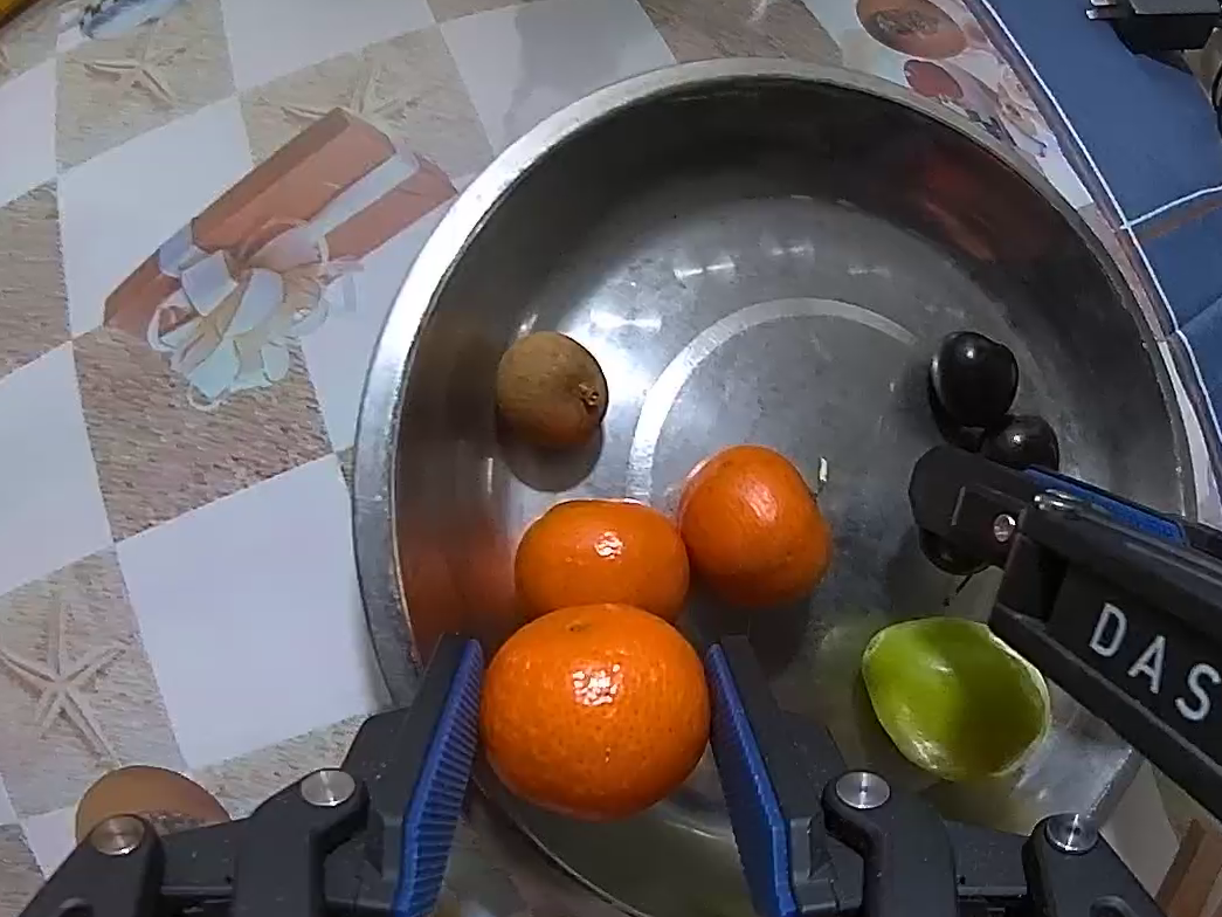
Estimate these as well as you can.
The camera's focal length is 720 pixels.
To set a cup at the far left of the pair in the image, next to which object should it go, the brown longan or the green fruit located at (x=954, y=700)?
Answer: the brown longan
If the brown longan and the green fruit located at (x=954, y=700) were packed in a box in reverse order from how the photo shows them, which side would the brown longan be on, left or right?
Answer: right
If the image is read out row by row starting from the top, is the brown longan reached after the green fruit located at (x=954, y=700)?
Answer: no
